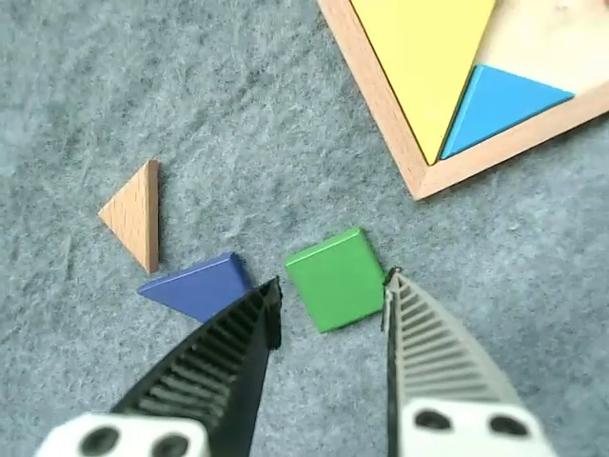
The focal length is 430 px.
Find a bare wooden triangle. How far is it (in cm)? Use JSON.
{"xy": [134, 214], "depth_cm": 17.8}
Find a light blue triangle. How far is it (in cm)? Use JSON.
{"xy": [500, 100], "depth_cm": 15.0}
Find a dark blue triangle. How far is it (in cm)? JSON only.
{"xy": [195, 287], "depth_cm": 18.4}
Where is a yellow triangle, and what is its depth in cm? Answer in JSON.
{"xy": [428, 49], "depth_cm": 14.7}
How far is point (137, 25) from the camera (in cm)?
16.5
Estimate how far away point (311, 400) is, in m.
0.197
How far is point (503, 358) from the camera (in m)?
0.181
